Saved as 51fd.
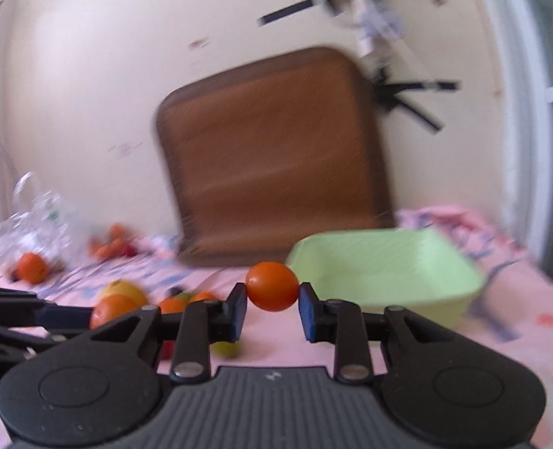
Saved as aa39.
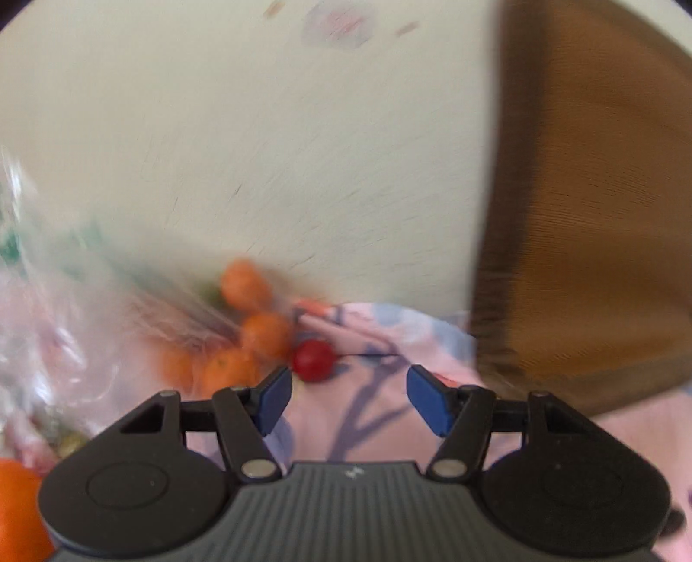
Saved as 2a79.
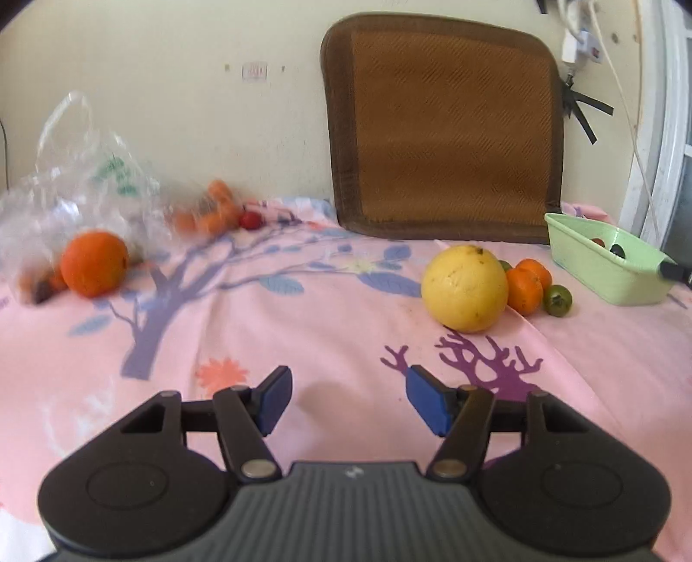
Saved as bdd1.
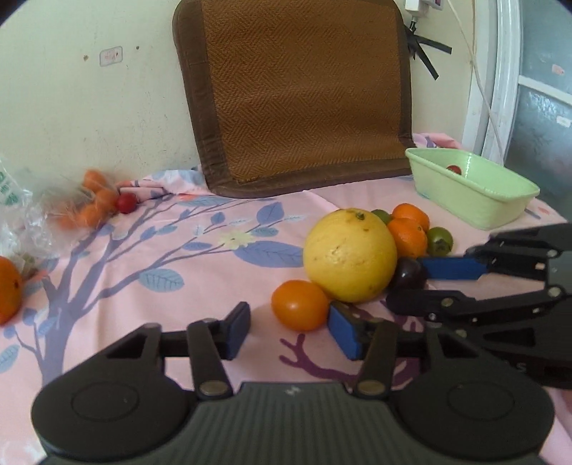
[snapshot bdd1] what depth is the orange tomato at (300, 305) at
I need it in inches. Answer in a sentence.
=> It's about 5.8 in away.
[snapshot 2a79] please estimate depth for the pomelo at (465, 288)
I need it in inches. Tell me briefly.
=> Approximately 7.8 in.
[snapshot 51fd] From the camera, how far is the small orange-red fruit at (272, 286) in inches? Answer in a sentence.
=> The camera is 5.4 in from the small orange-red fruit at (272, 286).
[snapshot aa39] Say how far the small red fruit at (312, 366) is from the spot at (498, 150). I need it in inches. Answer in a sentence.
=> I'd say 6.8 in.
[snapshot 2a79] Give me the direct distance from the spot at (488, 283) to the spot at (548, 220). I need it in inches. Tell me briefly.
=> Roughly 8.8 in.
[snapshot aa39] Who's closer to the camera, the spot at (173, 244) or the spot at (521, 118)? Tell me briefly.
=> Going with the spot at (521, 118).
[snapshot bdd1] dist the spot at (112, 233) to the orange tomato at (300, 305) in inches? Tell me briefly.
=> Straight line: 9.5 in.
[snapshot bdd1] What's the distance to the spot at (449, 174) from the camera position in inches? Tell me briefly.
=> Estimated at 10.1 in.
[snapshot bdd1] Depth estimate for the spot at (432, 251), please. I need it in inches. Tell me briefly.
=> 8.3 in or so.
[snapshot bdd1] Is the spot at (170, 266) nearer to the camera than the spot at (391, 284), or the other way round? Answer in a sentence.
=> The spot at (391, 284) is the nearer one.
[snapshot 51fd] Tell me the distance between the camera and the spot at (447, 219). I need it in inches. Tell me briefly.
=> Maybe 16.1 in.
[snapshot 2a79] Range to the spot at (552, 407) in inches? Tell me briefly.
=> Depth: 3.1 in.
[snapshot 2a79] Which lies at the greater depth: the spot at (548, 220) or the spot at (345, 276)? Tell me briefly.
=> The spot at (548, 220), I'd say.
